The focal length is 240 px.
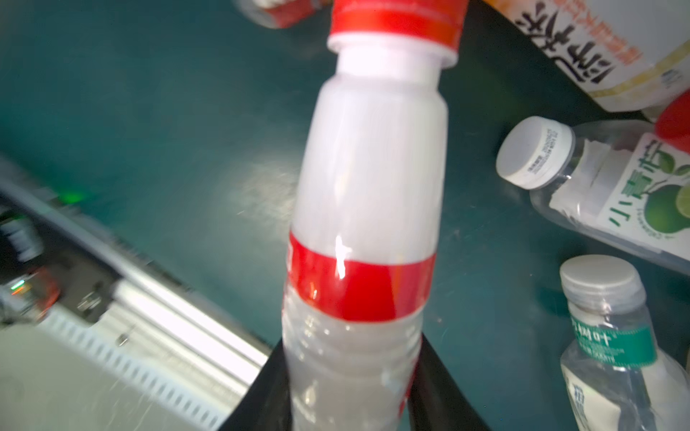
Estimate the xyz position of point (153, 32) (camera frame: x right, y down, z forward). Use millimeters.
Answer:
(-147, -118, 184)

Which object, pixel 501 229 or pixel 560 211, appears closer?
pixel 560 211

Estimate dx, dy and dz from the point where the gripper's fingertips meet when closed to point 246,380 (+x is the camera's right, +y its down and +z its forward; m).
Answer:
(-0.104, 0.127, 0.158)

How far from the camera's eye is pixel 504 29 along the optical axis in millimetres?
161

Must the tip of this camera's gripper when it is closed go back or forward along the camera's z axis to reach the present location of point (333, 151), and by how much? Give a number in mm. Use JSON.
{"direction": "back", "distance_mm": 34}

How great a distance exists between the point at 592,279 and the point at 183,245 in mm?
324

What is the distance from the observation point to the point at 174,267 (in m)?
0.231

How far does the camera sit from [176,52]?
0.185 meters

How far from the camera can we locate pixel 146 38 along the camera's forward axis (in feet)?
0.607

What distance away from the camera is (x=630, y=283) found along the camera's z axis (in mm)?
155

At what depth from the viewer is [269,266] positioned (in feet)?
0.723

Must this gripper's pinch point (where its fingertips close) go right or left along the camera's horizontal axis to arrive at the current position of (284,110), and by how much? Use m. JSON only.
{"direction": "left", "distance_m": 0.047}

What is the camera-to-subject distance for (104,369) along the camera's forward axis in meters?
0.265

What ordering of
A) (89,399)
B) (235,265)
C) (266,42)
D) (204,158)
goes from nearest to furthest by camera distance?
(266,42) → (204,158) → (235,265) → (89,399)

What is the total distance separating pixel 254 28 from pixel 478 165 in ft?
0.626

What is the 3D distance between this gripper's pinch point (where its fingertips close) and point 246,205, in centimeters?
14.9

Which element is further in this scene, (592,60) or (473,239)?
(473,239)

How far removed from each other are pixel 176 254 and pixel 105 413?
0.226 meters

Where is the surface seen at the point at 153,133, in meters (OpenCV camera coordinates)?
(-0.161, -0.051, 0.202)

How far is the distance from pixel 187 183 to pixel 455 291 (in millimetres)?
247

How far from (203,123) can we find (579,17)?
0.800 feet

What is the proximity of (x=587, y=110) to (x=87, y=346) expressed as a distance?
0.498 m

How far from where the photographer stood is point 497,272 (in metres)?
0.201

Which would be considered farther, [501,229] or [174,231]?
[174,231]

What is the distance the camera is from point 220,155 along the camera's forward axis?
0.658 ft

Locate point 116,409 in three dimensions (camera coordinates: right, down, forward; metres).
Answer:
(-0.263, 0.227, 0.278)

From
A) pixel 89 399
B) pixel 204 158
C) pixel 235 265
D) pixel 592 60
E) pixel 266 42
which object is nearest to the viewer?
pixel 592 60
